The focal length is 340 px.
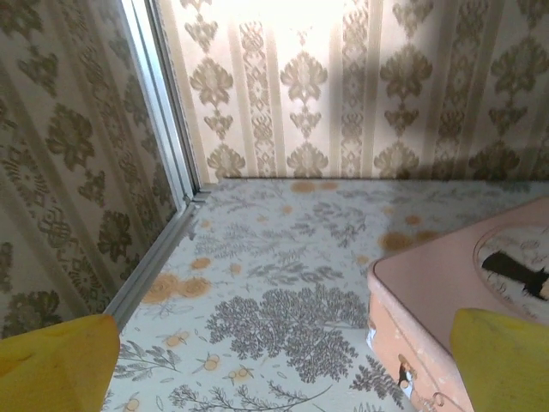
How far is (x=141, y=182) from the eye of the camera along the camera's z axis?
0.500 metres

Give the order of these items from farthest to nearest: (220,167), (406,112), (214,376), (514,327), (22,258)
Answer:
(220,167) → (406,112) → (22,258) → (214,376) → (514,327)

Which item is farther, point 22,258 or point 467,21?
point 467,21

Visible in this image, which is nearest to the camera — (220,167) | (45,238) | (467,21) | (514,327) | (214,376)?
(514,327)

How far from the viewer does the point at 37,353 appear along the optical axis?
2.78 inches

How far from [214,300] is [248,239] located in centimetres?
10.4

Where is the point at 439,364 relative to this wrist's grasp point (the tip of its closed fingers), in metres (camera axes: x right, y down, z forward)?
(0.095, 0.060, 0.104)

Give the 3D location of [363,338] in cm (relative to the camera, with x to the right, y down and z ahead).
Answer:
(7.7, 11.9, 30.0)

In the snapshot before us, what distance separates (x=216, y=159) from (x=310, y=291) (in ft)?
1.056

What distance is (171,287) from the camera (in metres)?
0.375

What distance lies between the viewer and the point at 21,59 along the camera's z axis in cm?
30.9

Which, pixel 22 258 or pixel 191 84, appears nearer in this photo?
pixel 22 258

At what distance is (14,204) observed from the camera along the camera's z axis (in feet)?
0.998

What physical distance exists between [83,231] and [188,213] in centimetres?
17.4

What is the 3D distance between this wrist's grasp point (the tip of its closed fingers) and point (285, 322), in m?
0.241

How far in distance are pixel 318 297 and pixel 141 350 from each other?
17.7cm

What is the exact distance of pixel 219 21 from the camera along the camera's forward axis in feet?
1.520

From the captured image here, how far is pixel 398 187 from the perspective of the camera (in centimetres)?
51.1

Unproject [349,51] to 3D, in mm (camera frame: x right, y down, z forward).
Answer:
(99, -213, 456)

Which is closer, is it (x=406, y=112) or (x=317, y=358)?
(x=317, y=358)

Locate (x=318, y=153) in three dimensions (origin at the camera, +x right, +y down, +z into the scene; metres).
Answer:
(0.067, -0.087, 0.545)

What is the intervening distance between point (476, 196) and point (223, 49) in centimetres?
42.0

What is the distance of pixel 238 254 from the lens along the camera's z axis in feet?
1.354

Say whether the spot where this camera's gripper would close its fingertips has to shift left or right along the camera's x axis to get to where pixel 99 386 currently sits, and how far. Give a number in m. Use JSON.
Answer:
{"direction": "left", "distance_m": 0.048}

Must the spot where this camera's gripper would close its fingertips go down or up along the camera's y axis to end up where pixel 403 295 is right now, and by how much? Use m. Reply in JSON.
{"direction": "down", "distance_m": 0.027}

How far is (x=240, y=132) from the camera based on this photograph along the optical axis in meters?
0.550

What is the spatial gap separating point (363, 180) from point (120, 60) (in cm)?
39.1
